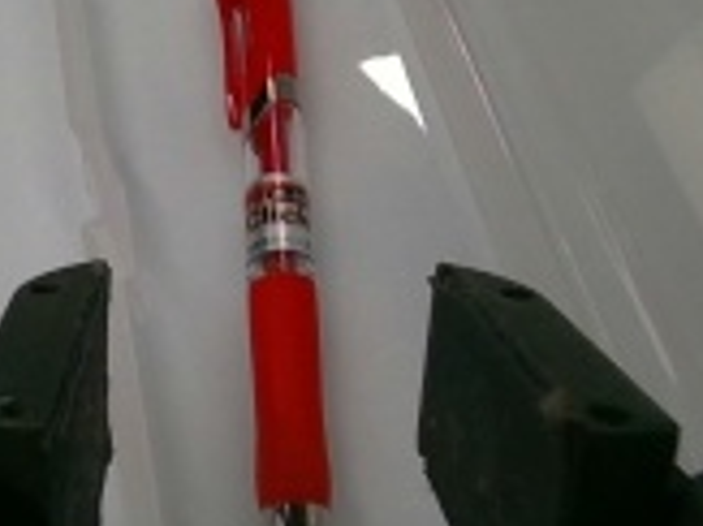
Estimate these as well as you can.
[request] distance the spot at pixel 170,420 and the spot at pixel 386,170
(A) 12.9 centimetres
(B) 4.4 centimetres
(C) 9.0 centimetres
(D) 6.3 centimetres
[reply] D
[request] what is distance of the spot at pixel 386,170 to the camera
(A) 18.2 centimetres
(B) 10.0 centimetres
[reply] A
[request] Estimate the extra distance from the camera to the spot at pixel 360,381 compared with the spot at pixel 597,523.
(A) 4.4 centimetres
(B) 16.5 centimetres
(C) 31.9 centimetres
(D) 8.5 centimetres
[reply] D
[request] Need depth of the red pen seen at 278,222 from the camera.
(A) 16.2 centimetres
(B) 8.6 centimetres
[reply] A
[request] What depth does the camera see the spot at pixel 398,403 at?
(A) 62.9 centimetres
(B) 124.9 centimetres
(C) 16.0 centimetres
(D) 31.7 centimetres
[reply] C
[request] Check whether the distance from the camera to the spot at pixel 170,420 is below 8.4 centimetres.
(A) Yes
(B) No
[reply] B
